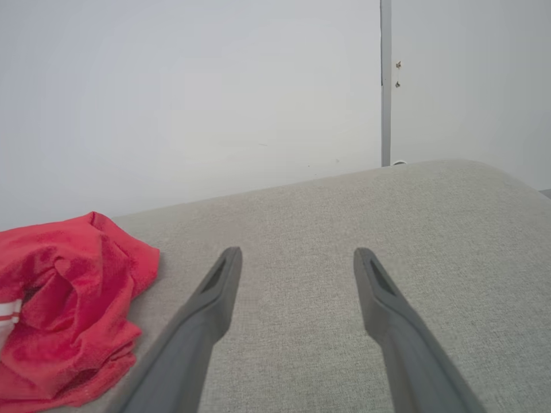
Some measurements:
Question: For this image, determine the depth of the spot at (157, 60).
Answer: 0.528 m

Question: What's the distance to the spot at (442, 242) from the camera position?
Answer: 0.281 m

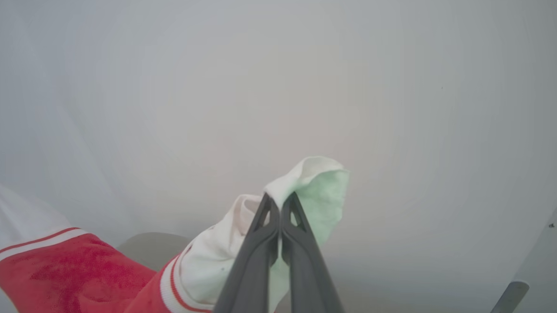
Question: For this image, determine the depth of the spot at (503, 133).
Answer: 0.370 m

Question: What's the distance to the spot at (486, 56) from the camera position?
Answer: 0.335 m

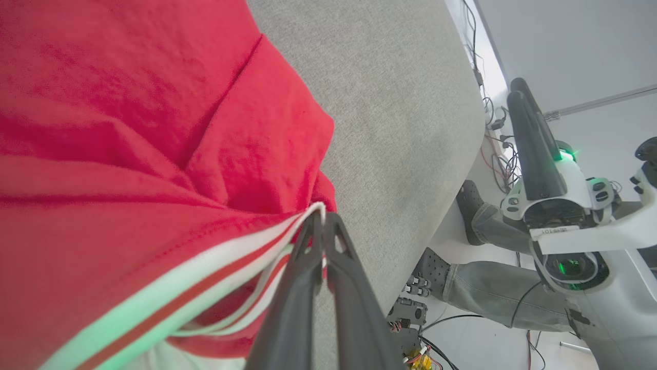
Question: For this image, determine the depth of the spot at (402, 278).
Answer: 0.271 m

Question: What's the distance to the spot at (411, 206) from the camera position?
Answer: 0.281 m

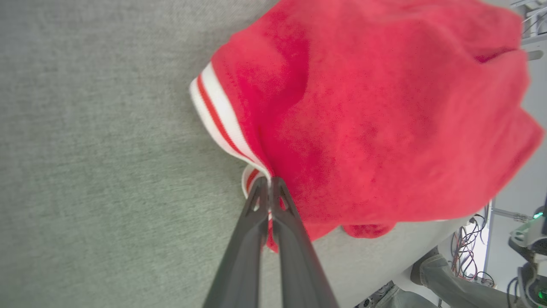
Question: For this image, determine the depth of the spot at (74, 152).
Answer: 0.088 m

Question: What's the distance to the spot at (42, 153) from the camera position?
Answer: 0.084 m

